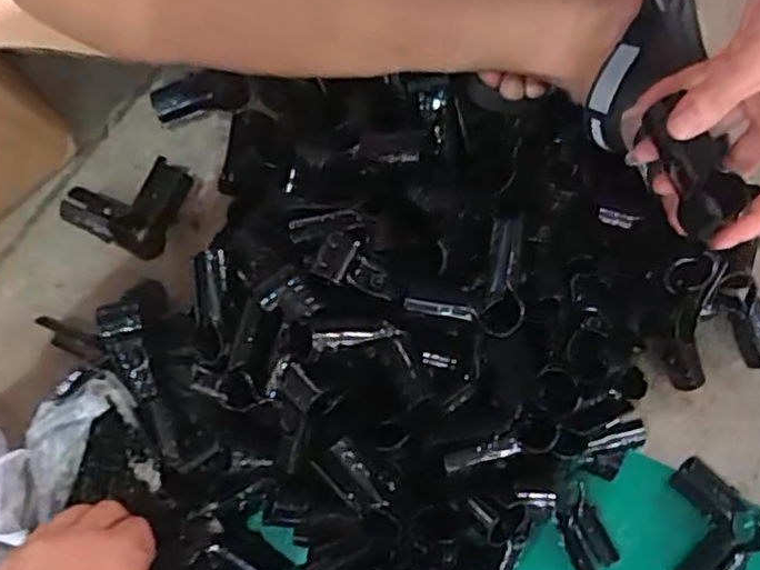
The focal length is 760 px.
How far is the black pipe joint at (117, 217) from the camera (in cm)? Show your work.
Edge pixels: (63, 197), (165, 247)
Actual span ≈ 9.6 cm
Span in pixels = √((165 − 63)² + (247 − 197)²) = 114 px
Distance = focal length × actual span ÷ span in pixels = 760 × 9.6 ÷ 114 = 64.0 cm
